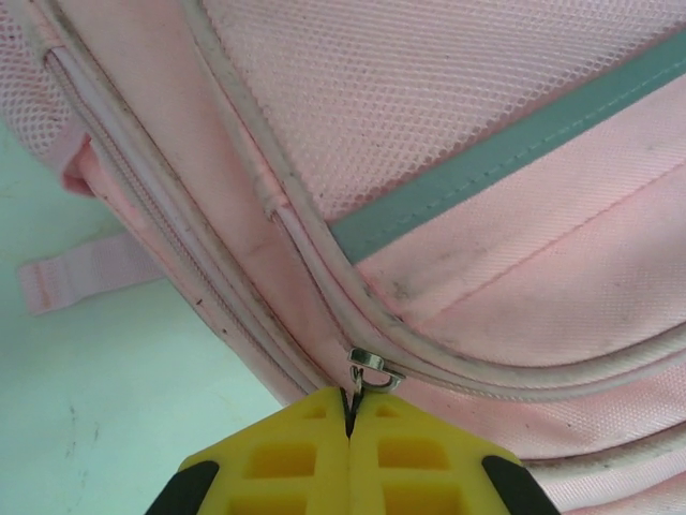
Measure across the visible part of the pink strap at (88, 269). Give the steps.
Physical size ≈ 2.5 cm
Edge pixels: (81, 246), (96, 293)
Size in pixels = √((96 − 81)² + (293 − 246)²) = 49 px
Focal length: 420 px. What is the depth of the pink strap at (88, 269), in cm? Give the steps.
Depth = focal length × physical size ÷ size in pixels = 420 × 2.5 ÷ 49 = 21.4 cm
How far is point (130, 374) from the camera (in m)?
0.207
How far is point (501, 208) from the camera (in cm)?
9.0
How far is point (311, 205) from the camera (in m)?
0.084
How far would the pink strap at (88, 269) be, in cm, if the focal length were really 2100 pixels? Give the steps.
Depth = focal length × physical size ÷ size in pixels = 2100 × 2.5 ÷ 49 = 107.1 cm
